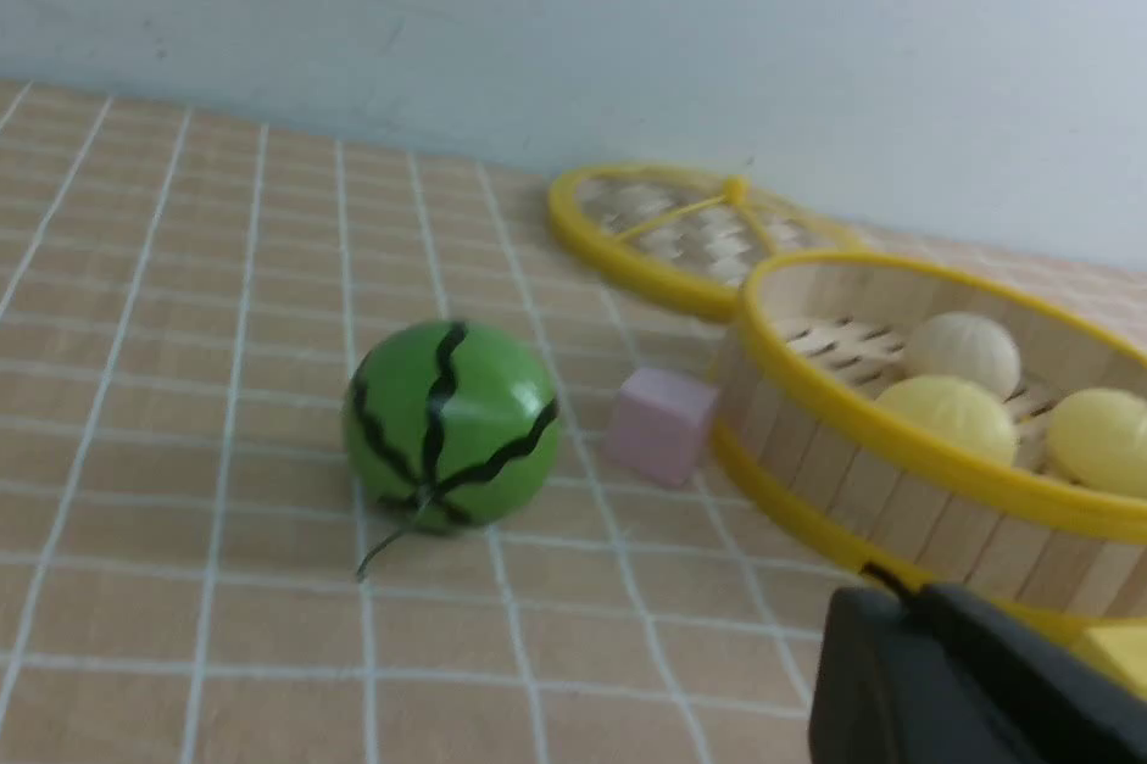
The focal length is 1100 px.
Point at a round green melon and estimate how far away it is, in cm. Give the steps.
Position in the image: (450, 395)
Opposite edges: (344, 444), (557, 403)
Size in pixels = sqrt((557 - 344)**2 + (444 - 403)**2) = 217 px
Physical size ~ 7.2 cm
Depth = focal length * physical size / size in pixels = 1100 * 7.2 / 217 = 36.5 cm
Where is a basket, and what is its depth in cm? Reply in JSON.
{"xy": [1084, 557], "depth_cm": 39.5}
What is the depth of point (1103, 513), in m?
0.385
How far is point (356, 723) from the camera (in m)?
0.300
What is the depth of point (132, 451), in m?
0.381
